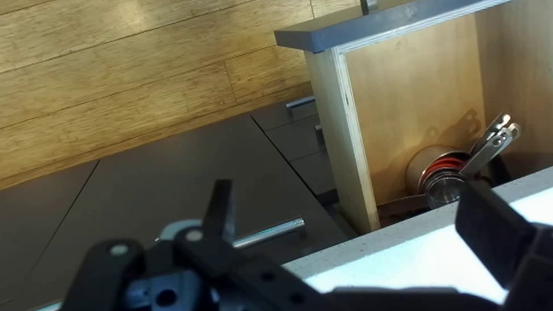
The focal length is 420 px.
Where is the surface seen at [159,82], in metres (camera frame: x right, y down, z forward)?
(-0.346, -0.216, 1.219)

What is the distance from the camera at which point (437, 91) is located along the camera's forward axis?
1.792ft

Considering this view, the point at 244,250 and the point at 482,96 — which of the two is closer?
the point at 244,250

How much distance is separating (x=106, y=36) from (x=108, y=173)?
16.74 inches

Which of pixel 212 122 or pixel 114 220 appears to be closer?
pixel 114 220

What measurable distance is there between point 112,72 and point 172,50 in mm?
182

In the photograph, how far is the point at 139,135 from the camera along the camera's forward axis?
4.102 ft

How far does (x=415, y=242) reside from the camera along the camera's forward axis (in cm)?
41.2

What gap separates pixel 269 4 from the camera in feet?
3.990

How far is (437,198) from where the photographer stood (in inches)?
19.67

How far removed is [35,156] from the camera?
120.1 centimetres

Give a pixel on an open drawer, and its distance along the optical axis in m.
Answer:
(411,89), 0.536 m

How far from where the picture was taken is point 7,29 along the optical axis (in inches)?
42.97

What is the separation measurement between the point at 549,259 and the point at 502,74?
51.2cm

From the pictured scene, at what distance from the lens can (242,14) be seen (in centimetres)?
121.0

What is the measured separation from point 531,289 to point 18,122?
1341mm

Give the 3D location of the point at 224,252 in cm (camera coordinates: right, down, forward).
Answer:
(-1.3, 2.5, 10.7)

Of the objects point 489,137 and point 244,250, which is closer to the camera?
point 244,250
